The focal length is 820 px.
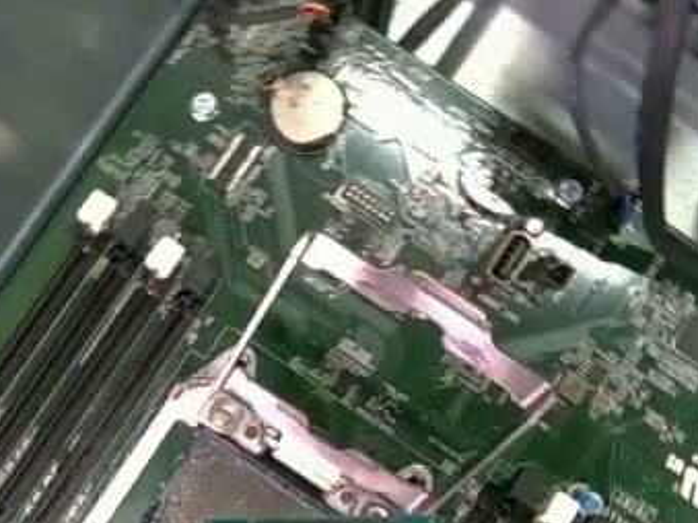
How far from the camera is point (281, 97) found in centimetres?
21.6

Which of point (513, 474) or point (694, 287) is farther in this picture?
point (694, 287)

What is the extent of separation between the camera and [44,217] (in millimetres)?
209

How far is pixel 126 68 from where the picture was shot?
207mm

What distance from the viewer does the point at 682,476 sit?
8.75 inches

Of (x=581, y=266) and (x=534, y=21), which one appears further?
(x=534, y=21)

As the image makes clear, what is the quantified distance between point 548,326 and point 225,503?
3.81 inches

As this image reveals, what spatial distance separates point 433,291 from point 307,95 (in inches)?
2.42

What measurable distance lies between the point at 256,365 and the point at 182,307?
0.026 metres

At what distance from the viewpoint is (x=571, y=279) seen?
224 mm

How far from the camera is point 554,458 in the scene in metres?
0.219

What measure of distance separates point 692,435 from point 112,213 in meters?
0.162

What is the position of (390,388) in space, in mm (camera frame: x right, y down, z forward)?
(10, 33, 216)

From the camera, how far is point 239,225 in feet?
0.713

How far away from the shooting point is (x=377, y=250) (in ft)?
0.723

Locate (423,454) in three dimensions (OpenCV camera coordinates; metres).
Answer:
(0.019, 0.051, 0.215)

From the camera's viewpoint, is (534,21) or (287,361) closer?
(287,361)
